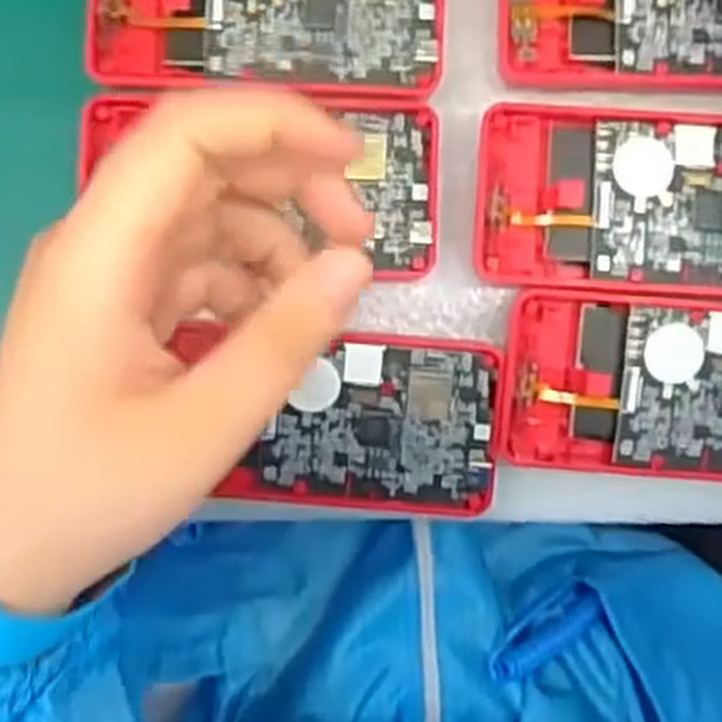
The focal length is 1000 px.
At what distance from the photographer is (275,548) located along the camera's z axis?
51.3cm

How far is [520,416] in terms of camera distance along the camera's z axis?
1.125 feet

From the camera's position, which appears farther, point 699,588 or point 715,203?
point 699,588

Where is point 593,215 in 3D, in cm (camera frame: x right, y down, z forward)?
(7.9, -5.0, 34.0)

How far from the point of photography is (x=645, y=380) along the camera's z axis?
0.34 metres

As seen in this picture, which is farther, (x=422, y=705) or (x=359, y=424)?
(x=422, y=705)

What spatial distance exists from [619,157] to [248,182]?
146mm

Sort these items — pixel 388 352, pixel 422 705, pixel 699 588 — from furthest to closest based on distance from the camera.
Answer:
1. pixel 699 588
2. pixel 422 705
3. pixel 388 352

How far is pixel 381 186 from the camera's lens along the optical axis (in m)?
0.34

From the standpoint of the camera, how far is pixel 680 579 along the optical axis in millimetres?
486

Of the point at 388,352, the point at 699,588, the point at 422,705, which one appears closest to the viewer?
the point at 388,352

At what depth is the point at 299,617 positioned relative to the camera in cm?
47.2

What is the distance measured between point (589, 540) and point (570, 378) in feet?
0.58

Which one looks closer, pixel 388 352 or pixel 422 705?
pixel 388 352

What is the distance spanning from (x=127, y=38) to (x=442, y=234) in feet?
0.43

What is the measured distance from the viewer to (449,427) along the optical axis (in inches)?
13.55

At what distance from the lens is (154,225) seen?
0.734 feet

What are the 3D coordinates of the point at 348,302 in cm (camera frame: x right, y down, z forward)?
(-0.3, -1.4, 23.4)

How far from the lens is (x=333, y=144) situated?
9.33 inches

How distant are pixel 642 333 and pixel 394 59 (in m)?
0.13

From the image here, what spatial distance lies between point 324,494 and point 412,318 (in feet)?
0.23

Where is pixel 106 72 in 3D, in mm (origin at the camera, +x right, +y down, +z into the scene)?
(-87, -99, 341)

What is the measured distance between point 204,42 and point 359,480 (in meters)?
0.16
